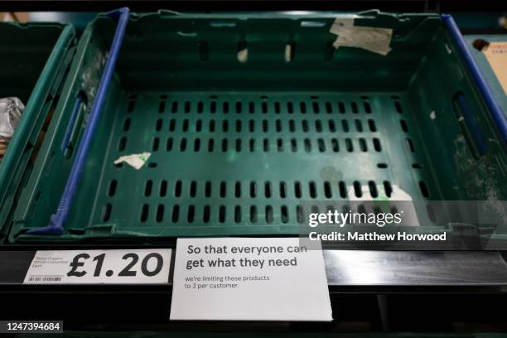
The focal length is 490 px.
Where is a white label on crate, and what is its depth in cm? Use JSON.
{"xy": [248, 281], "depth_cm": 48.0}
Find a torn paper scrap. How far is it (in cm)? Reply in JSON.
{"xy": [361, 36], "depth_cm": 73.1}
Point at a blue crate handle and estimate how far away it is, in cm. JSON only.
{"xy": [89, 130], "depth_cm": 55.5}
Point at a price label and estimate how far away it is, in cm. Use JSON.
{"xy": [100, 267], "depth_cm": 48.9}
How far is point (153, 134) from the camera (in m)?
0.759
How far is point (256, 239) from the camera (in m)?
0.498
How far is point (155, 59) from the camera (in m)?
0.777
